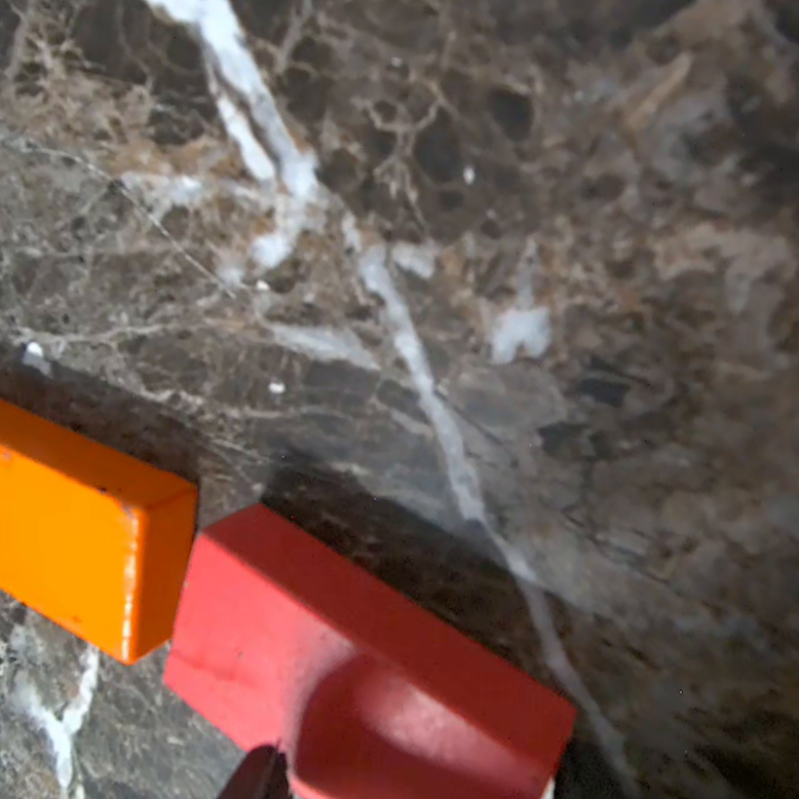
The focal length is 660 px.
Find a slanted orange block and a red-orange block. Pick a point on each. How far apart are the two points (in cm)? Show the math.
Slanted orange block: at (51, 513), depth ≈ 11.6 cm
Red-orange block: at (421, 736), depth ≈ 8.9 cm
Gap across the image ≈ 6.9 cm
Depth gap = 11.6 - 8.9 = 2.7 cm
Total distance = sqrt(gap across the image^2 + depth gap^2) = sqrt(6.9^2 + 2.7^2) = 7.4 cm
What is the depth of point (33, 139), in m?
0.124
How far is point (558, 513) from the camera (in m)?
0.092
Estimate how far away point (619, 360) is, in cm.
8.5
